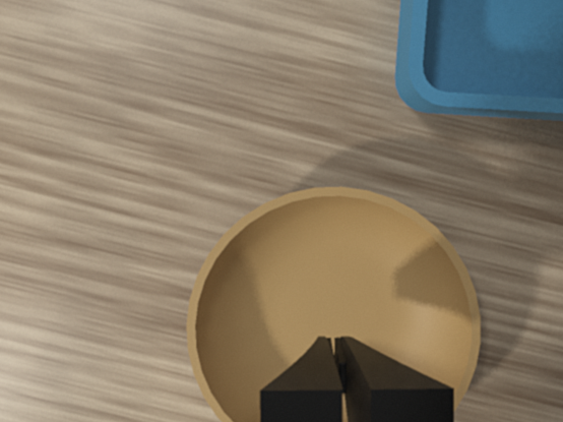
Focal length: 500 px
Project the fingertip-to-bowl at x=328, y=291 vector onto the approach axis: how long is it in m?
0.025
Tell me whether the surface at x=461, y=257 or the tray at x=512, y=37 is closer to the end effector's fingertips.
surface at x=461, y=257
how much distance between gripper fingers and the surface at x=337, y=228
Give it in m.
0.044
